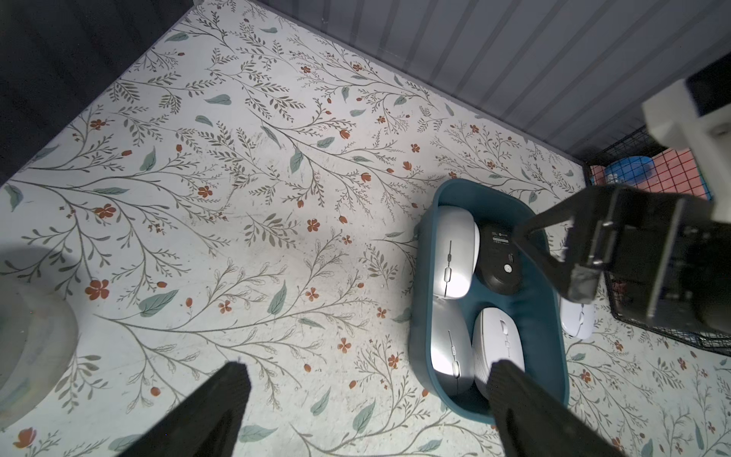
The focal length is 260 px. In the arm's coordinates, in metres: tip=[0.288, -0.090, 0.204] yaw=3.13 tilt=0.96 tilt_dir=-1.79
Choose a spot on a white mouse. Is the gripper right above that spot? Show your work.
White mouse: at (458, 232)
Spot straight below the gripper: (312, 366)
Error right in the picture ≈ 0.154 m
Error up in the picture ≈ 0.134 m
Picture right, in the arm's axes = (cos(yaw), sin(yaw)) = (cos(3.13), sin(3.13)) = (-1.000, 0.012)
Picture up, in the arm's axes = (-sin(yaw), cos(yaw)) = (-0.012, -1.000)
Move = error right · picture right + error up · picture up = 0.154 · (-1.000, 0.012) + 0.134 · (-0.012, -1.000) = (-0.156, -0.132) m
Goal = tip + move = (0.288, -0.090) + (-0.156, -0.132) = (0.132, -0.222) m
Distance to move = √((-0.156)² + (-0.132)²) = 0.204 m
Lined up (within 0.02 m)? 0.204 ≥ 0.02, so no
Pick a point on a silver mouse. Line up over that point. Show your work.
Silver mouse: at (453, 359)
Spot straight below the gripper: (312, 366)
Error right in the picture ≈ 0.148 m
Error up in the picture ≈ 0.006 m
Picture right, in the arm's axes = (cos(yaw), sin(yaw)) = (cos(3.13), sin(3.13)) = (-1.000, 0.012)
Picture up, in the arm's axes = (-sin(yaw), cos(yaw)) = (-0.012, -1.000)
Move = error right · picture right + error up · picture up = 0.148 · (-1.000, 0.012) + 0.006 · (-0.012, -1.000) = (-0.148, -0.004) m
Goal = tip + move = (0.288, -0.090) + (-0.148, -0.004) = (0.140, -0.094) m
Distance to move = √((-0.148)² + (-0.004)²) = 0.148 m
Lined up before the move (within 0.02 m)? 0.148 ≥ 0.02, so no
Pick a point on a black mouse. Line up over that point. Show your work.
Black mouse: at (498, 270)
Spot straight below the gripper: (312, 366)
Error right in the picture ≈ 0.227 m
Error up in the picture ≈ 0.103 m
Picture right, in the arm's axes = (cos(yaw), sin(yaw)) = (cos(3.13), sin(3.13)) = (-1.000, 0.012)
Picture up, in the arm's axes = (-sin(yaw), cos(yaw)) = (-0.012, -1.000)
Move = error right · picture right + error up · picture up = 0.227 · (-1.000, 0.012) + 0.103 · (-0.012, -1.000) = (-0.228, -0.100) m
Goal = tip + move = (0.288, -0.090) + (-0.228, -0.100) = (0.060, -0.190) m
Distance to move = √((-0.228)² + (-0.100)²) = 0.249 m
Lined up before the move (within 0.02 m)? 0.249 ≥ 0.02, so no
